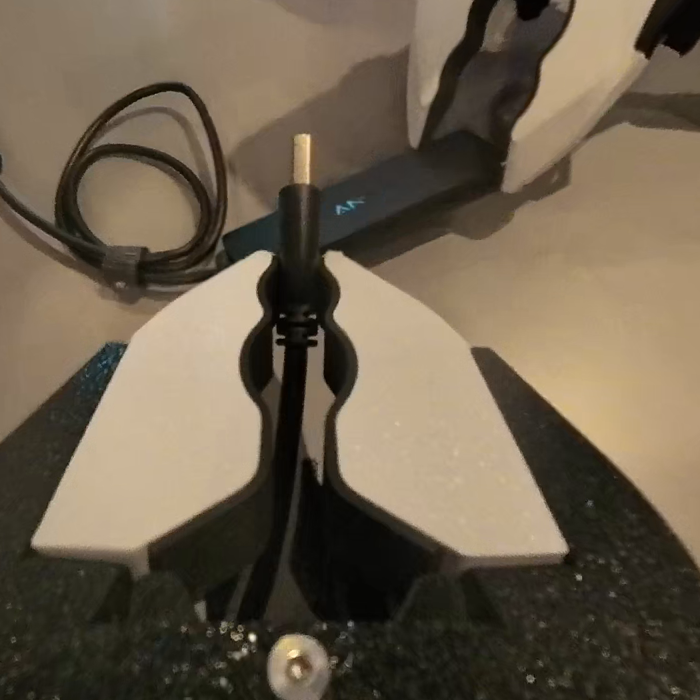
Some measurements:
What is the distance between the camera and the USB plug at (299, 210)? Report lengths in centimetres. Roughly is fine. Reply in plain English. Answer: The depth at the USB plug at (299, 210) is 11 cm.
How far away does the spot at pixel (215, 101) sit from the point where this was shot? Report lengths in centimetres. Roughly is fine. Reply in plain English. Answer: From the lens, the spot at pixel (215, 101) is about 23 cm away.
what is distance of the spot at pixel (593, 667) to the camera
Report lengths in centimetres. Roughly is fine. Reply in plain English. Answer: From where the picture was taken, the spot at pixel (593, 667) is about 6 cm away.
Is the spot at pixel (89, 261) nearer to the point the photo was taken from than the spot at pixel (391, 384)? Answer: No
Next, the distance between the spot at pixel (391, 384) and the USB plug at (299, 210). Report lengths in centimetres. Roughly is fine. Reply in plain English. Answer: A straight line from the spot at pixel (391, 384) to the USB plug at (299, 210) would be 5 cm long.
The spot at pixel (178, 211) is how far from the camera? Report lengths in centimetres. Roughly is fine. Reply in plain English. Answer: The spot at pixel (178, 211) appears at a camera distance of 20 cm.
